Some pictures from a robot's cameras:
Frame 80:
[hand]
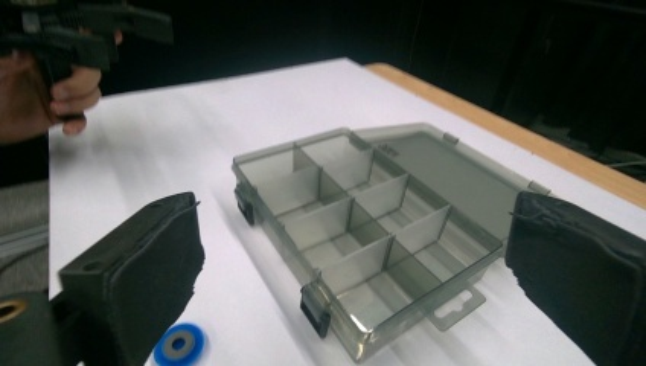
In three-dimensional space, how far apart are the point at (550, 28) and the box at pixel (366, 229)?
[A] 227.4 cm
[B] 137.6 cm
[B] 137.6 cm
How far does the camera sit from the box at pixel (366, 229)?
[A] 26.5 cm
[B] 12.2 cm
[A] 26.5 cm
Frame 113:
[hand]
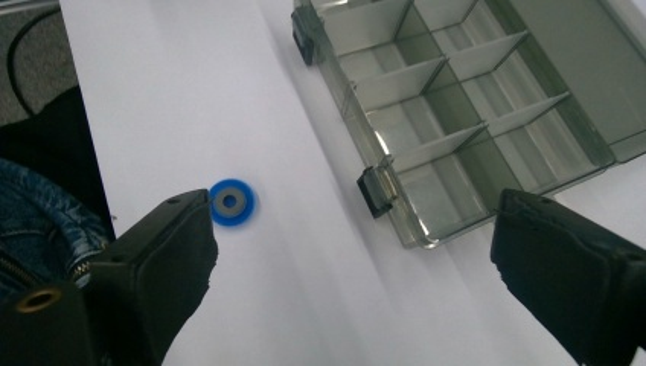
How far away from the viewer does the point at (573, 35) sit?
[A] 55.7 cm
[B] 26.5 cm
[B] 26.5 cm
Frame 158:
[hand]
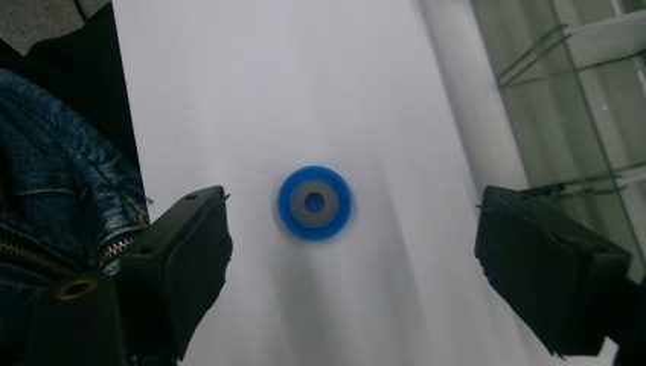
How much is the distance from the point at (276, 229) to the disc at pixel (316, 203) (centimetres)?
2.0 cm
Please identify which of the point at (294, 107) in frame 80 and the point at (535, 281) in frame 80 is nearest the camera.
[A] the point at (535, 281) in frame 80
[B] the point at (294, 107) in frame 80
[A] the point at (535, 281) in frame 80
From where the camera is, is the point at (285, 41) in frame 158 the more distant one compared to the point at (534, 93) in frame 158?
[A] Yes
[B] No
[A] Yes
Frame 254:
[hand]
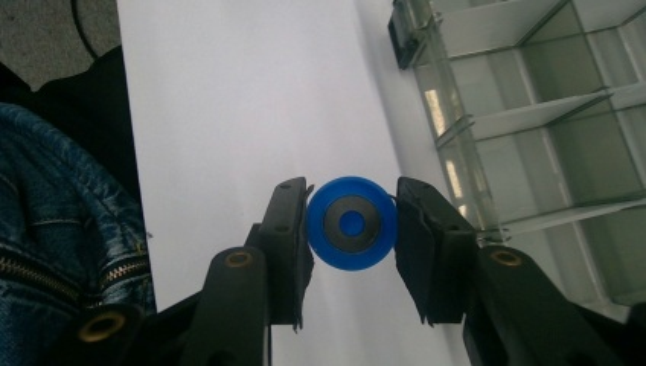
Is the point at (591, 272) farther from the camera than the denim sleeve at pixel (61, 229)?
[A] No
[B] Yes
[A] No
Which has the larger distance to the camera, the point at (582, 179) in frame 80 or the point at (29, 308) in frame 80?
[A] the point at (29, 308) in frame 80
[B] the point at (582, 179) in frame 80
[B] the point at (582, 179) in frame 80
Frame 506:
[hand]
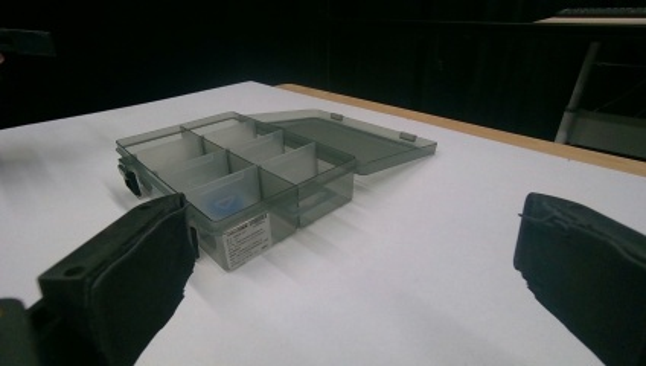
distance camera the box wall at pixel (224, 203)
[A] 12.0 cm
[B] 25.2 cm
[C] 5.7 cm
[B] 25.2 cm
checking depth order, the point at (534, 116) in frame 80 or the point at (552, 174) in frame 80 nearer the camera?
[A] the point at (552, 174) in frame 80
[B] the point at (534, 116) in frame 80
[A] the point at (552, 174) in frame 80
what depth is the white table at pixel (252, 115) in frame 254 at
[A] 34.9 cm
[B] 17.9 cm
[B] 17.9 cm
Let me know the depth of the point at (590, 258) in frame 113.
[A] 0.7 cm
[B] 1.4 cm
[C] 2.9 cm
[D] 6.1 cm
[D] 6.1 cm
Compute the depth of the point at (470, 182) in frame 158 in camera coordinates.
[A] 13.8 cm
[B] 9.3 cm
[A] 13.8 cm
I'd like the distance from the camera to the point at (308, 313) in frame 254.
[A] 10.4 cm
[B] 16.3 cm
[B] 16.3 cm
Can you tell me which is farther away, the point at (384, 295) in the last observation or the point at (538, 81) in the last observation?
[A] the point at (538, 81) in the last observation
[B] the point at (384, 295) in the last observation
[A] the point at (538, 81) in the last observation
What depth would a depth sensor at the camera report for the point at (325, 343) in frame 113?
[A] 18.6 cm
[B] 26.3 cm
[A] 18.6 cm
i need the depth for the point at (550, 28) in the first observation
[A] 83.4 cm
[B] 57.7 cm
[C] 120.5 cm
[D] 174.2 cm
[C] 120.5 cm
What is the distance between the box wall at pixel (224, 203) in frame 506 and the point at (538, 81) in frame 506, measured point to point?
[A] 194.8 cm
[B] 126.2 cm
[A] 194.8 cm
